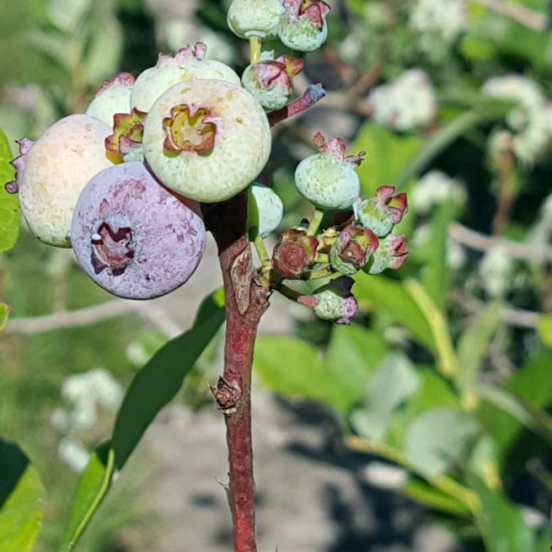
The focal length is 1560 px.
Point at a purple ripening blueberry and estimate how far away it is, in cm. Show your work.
Pixel: (136, 233)
Edges: (87, 184), (184, 281)
Apparent span = sqrt((184 - 87)**2 + (281 - 184)**2) = 137 px
Actual span ~ 1.5 cm
Distance from the camera = focal length * actual span / apparent span = 1560 * 1.5 / 137 = 17.1 cm
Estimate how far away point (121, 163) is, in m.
0.166
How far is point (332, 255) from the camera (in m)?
0.170
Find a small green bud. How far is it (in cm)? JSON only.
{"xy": [303, 21], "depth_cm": 16.9}
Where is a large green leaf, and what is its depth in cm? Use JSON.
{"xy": [140, 417], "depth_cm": 20.2}
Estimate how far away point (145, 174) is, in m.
0.162
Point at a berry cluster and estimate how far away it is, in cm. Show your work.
Pixel: (201, 163)
Edges: (6, 187), (404, 194)
Apparent span = sqrt((404 - 6)**2 + (194 - 187)**2) = 398 px
Actual span ~ 4.2 cm
Distance from the camera = focal length * actual span / apparent span = 1560 * 4.2 / 398 = 16.5 cm
